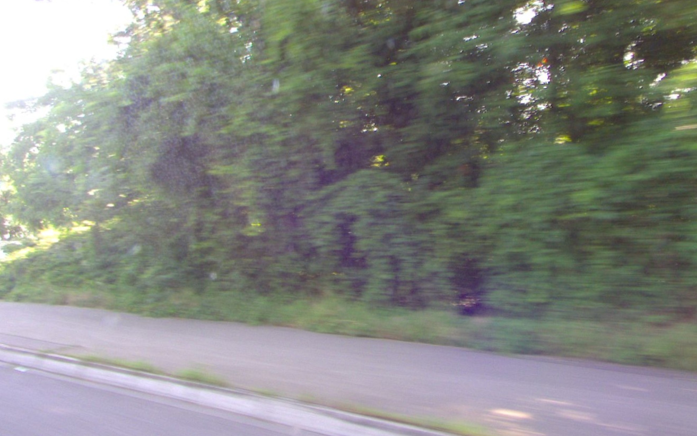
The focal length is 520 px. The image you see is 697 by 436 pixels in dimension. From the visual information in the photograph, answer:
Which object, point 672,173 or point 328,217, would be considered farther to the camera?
point 328,217

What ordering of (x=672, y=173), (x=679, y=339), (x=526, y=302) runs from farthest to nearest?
(x=526, y=302) → (x=672, y=173) → (x=679, y=339)

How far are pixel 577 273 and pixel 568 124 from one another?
9.64 feet

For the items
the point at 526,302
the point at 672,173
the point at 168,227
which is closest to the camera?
the point at 672,173

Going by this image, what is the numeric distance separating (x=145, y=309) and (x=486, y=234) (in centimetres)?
708

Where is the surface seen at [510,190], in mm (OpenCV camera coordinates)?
(2481, -396, 7915)

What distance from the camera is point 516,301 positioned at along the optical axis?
301 inches

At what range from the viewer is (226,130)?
31.8 ft

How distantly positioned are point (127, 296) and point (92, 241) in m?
3.18

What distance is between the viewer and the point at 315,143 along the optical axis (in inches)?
379

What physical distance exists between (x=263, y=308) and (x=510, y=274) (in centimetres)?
437

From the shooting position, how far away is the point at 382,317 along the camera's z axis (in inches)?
352

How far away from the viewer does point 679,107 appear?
20.2 ft

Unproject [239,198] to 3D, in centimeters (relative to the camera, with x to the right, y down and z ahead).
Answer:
(-196, -33, 954)

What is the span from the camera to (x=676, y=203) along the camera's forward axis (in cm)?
649

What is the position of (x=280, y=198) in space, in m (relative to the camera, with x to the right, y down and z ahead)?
(-1.32, -0.35, 10.26)

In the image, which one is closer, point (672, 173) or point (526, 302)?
point (672, 173)

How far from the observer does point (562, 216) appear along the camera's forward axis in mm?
7459

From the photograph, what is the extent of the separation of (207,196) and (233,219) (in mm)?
1013

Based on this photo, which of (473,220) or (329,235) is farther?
(329,235)

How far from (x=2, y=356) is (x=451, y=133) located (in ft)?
26.2

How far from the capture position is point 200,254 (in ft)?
39.5

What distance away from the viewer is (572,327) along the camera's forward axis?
6619 millimetres
